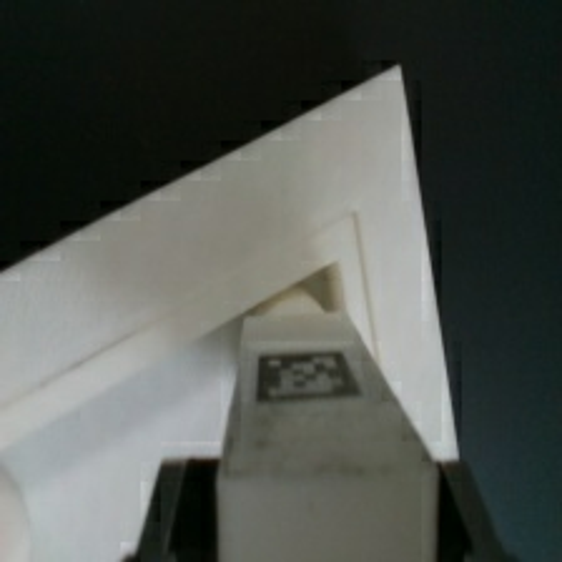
Guess how far the leg near 294,304 is from the lens. Don't use digits.
Answer: thirteen centimetres
Guess how far the point at 445,227 is from the lens. Don't use digits.
Answer: fifteen centimetres
Guess how far the point at 86,179 is from the lens. Don't use digits.
Answer: thirteen centimetres
Guess how far the point at 442,176 is from the lens. Don't use digits.
Answer: fifteen centimetres
Guess how far the point at 81,76 is from the lens. Don't use digits.
Answer: thirteen centimetres
